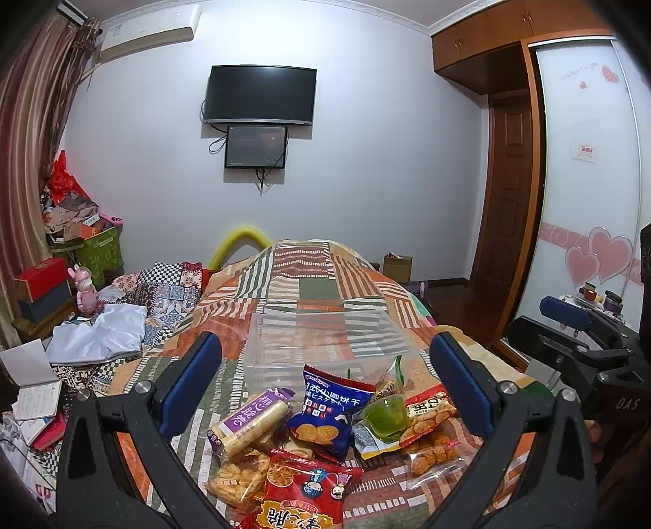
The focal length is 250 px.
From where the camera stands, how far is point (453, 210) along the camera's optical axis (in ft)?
6.840

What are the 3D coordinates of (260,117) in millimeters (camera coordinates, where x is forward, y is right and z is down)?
(1377, -426, -935)

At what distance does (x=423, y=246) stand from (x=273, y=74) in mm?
1842

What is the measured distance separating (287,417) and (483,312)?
2181 mm

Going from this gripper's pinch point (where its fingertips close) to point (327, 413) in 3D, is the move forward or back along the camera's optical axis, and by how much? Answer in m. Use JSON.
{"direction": "forward", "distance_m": 0.110}

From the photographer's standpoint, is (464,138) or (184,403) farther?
(464,138)

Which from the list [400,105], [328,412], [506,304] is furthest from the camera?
[400,105]

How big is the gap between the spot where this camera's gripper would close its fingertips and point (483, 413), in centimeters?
9.0

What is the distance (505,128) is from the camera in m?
1.629

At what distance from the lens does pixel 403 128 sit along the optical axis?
171.2cm

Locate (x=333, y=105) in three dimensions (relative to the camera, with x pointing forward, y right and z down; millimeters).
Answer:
(1530, 48, -1118)

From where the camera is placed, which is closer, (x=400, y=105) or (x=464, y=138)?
(x=400, y=105)

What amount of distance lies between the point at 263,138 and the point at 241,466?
1.628 m

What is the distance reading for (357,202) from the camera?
71.61 inches

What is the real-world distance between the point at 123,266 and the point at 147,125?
3.489 feet

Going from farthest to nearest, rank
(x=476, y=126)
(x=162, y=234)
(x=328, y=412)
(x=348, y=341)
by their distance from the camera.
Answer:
(x=476, y=126)
(x=162, y=234)
(x=348, y=341)
(x=328, y=412)

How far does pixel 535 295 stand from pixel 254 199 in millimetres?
1874

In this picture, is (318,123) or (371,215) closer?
(318,123)

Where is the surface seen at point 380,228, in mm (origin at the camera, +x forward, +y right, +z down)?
(1940, 427, -271)

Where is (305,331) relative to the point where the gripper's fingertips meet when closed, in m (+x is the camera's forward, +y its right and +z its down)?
(0.403, -0.045, 0.116)

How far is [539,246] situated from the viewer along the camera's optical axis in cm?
102.8

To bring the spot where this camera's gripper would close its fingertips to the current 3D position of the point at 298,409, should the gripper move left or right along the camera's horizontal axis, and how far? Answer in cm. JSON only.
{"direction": "left", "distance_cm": 3.3}

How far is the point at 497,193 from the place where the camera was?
1.870 m

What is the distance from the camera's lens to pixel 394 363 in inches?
12.96

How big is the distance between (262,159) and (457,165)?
168.9 centimetres

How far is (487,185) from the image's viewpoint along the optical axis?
199.5cm

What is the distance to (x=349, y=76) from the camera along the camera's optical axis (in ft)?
4.831
